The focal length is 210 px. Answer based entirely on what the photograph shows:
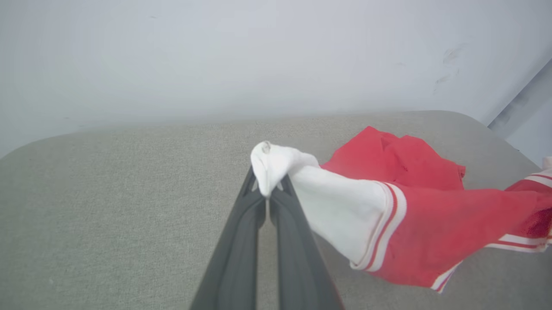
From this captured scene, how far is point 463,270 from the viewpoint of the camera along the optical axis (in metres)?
0.257

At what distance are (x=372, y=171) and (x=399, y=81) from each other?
1.566 feet

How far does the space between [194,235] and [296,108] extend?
0.474m

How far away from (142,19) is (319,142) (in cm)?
42.5

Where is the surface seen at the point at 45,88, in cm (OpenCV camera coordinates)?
(-51.4, -13.6, 44.7)

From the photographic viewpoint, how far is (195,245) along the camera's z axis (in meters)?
0.250

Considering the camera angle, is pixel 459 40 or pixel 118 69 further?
pixel 459 40

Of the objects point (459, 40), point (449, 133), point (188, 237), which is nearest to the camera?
point (188, 237)

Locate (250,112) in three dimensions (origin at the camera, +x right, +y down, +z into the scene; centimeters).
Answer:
(-6.8, -10.5, 61.0)

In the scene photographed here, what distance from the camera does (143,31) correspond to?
419 mm

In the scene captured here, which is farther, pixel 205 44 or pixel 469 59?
pixel 469 59

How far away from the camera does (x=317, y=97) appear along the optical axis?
62.5 cm

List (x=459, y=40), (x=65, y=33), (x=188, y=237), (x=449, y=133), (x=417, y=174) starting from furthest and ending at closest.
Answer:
(x=459, y=40)
(x=449, y=133)
(x=65, y=33)
(x=417, y=174)
(x=188, y=237)

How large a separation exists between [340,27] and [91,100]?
62.4 cm

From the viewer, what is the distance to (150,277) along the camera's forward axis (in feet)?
0.729

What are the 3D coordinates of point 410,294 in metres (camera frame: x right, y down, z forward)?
(0.159, 0.170, 0.234)

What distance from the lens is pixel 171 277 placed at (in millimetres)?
224

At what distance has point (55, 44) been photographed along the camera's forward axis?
397mm

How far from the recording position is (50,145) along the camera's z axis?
360 millimetres

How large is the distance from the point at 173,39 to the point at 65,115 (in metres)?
0.341

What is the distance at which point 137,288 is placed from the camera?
214mm

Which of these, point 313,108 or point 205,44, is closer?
point 205,44

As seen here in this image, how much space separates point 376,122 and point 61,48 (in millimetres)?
694
